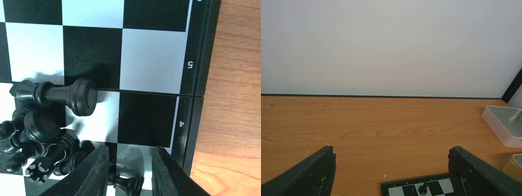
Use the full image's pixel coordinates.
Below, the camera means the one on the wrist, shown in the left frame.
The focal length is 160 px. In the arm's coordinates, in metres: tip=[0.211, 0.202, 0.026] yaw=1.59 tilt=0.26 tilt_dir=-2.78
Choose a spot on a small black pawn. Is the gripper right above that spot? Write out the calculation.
Small black pawn: pixel (128, 182)
Where the gripper would land: (132, 150)
Offset right in the image ≈ -0.002 m
Offset up in the image ≈ -0.018 m
Image right, in the arm's axes = (cos(yaw), sin(yaw)) = (cos(1.59), sin(1.59)) = (-0.019, 1.000)
Image up, in the arm's axes = (-sin(yaw), cos(yaw)) = (-1.000, -0.019)
Move = offset right × image right + offset up × image up = -0.002 × (-0.019, 1.000) + (-0.018) × (-1.000, -0.019) = (0.018, -0.002) m
Target = tip + move = (0.211, 0.202) + (0.018, -0.002) = (0.229, 0.200) m
Length of the move = √(0.018² + (-0.002)²) = 0.018 m
Lined up (within 0.02 m)? 0.018 < 0.02, so yes
